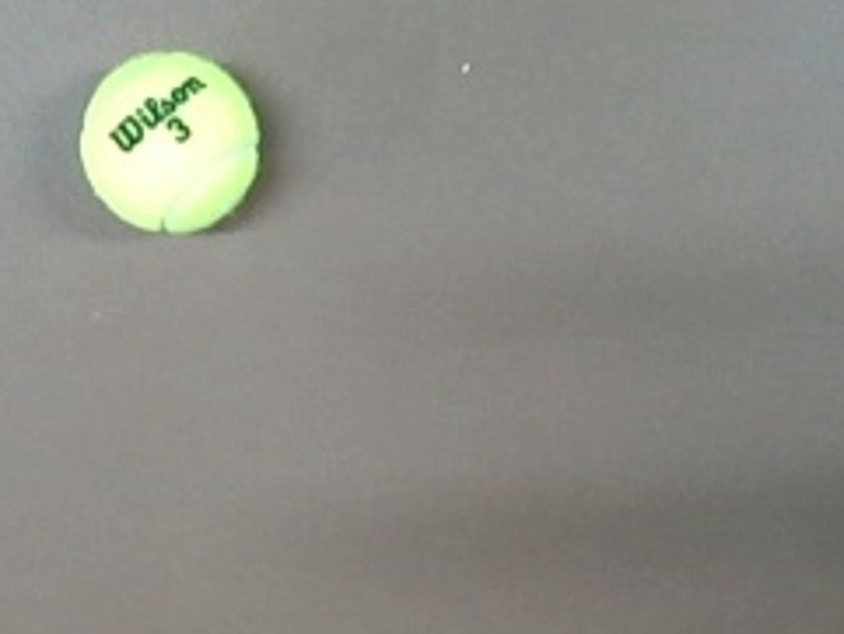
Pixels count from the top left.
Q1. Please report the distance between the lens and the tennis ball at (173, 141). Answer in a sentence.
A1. The tennis ball at (173, 141) lies at roughly 503 mm from the camera.

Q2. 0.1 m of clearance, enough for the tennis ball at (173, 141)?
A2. Yes

